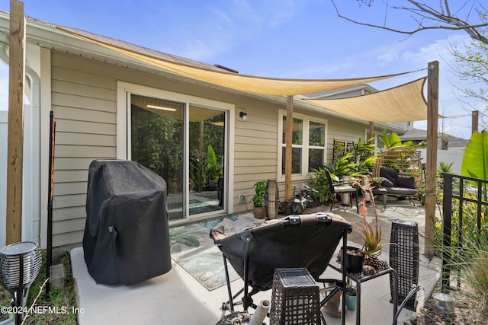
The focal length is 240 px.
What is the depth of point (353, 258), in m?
1.723
